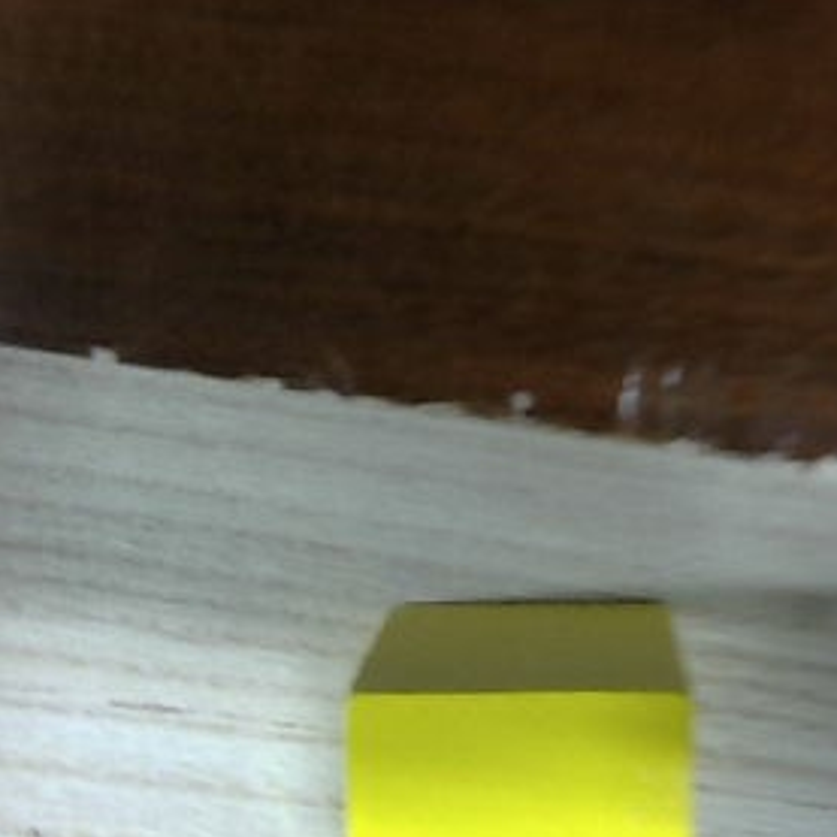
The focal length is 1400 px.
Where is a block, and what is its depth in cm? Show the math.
Pixel: (521, 735)
Edge pixels: (348, 813), (689, 808)
Apparent size = √((689 − 348)² + (813 − 808)²) = 341 px
Real size ≈ 4.9 cm
Depth = focal length × real size ÷ apparent size = 1400 × 4.9 ÷ 341 = 20.1 cm
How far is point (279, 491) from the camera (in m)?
0.246
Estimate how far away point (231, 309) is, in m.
0.154
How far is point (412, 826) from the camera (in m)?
0.202
